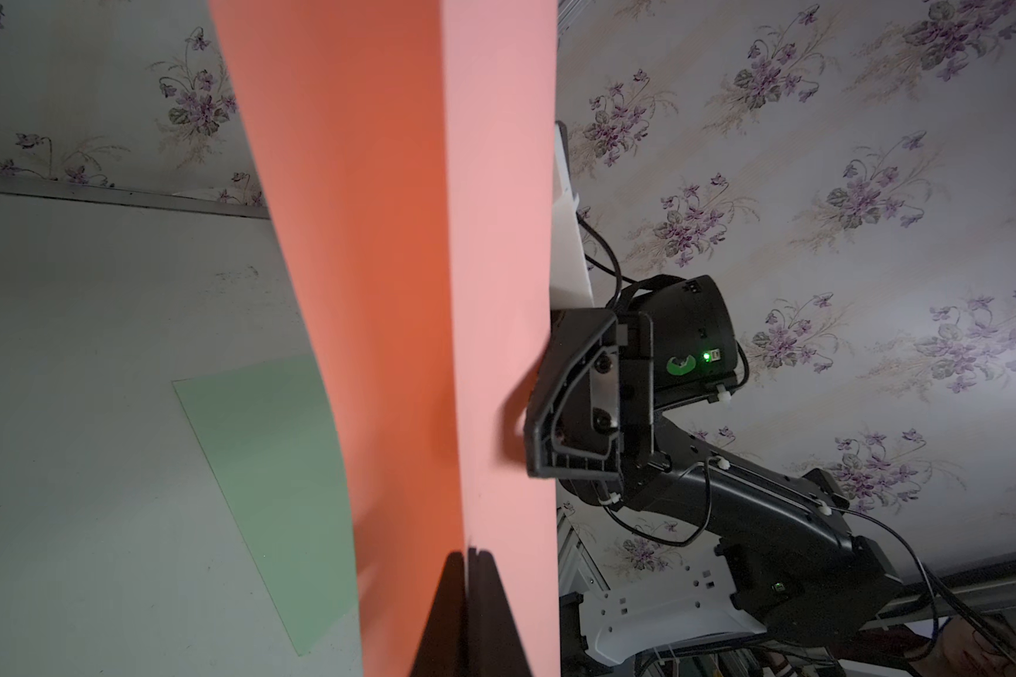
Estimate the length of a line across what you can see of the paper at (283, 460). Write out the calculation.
Actual span: about 29.5 cm
Edge pixels: (242, 369), (351, 607)
Span in the image = sqrt((351 - 242)^2 + (607 - 369)^2) = 262 px
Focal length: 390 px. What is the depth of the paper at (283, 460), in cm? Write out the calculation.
Distance = focal length * actual span / span in the image = 390 * 29.5 / 262 = 43.9 cm
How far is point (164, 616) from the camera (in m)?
0.33
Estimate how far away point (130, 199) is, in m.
0.51
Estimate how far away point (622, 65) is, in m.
0.68
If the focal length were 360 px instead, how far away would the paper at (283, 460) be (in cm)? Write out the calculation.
Distance = focal length * actual span / span in the image = 360 * 29.5 / 262 = 40.5 cm
